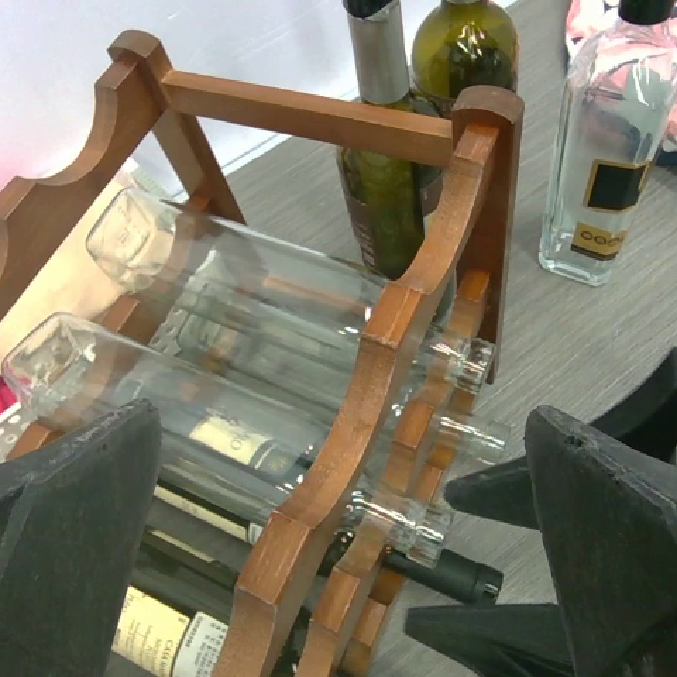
The breadth of the black-and-gold label near (x=618, y=177) is about 34 millimeters.
From the wine rack near (x=154, y=98) to the wine bottle near (x=240, y=443) it is 207 millimeters.
The range from the camera to the wine bottle near (x=240, y=443) is 308 millimeters.
